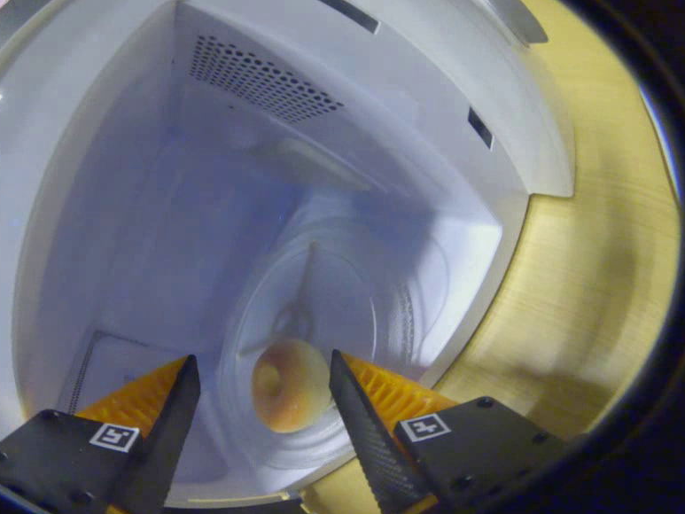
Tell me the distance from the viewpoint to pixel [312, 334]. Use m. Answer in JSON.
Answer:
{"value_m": 0.221}
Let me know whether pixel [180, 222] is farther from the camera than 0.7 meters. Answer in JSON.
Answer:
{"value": false}
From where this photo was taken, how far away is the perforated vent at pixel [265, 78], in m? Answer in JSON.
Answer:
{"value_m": 0.077}
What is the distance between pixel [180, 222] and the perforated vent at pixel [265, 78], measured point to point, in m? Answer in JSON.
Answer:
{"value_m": 0.269}
